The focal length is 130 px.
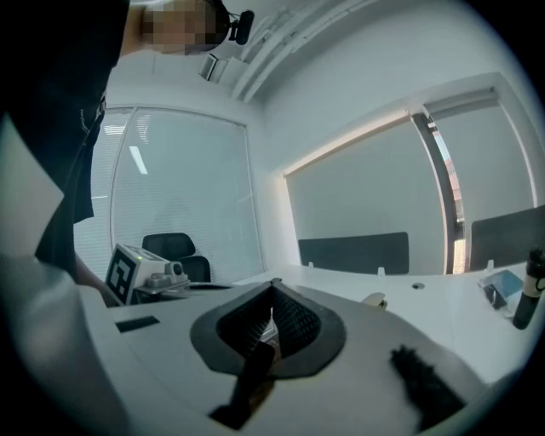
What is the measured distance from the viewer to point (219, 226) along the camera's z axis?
97.6cm

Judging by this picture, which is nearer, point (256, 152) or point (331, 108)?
point (331, 108)

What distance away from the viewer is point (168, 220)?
0.751 meters

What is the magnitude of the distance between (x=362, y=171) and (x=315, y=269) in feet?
2.723

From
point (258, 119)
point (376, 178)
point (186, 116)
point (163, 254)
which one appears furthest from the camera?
point (258, 119)

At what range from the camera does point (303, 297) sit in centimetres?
7.9

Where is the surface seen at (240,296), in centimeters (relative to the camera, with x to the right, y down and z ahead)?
(-2.4, 5.6, 8.2)

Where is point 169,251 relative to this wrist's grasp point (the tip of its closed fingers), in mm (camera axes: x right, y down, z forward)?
(-644, 157, 550)

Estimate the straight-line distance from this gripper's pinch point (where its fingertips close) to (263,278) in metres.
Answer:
0.968

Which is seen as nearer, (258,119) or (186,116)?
(186,116)

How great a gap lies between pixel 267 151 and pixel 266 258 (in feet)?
3.874

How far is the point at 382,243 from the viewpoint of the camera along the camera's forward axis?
0.582 meters

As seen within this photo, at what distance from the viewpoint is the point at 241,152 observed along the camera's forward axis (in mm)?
1200

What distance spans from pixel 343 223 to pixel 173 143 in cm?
152.8

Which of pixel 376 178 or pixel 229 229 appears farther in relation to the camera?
pixel 229 229

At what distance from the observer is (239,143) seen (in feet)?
3.948

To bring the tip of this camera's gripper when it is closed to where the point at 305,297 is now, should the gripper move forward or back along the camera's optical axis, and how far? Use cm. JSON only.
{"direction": "back", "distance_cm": 2.8}

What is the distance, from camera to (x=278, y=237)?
4.210ft

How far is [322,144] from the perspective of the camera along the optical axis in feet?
3.074

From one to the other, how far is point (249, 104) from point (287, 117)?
2.246 ft

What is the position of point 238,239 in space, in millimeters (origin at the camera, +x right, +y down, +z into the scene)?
(-301, 184, 1053)

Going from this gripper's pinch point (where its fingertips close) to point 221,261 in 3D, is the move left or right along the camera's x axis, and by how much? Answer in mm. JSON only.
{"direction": "left", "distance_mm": 399}

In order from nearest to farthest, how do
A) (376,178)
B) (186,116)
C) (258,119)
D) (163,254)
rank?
(163,254) → (376,178) → (186,116) → (258,119)

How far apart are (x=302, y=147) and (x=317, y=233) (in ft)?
2.551

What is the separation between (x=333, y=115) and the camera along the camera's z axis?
0.767 metres

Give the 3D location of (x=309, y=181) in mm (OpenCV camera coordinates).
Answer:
(341, -344, 1167)

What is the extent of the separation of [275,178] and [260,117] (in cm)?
88.5
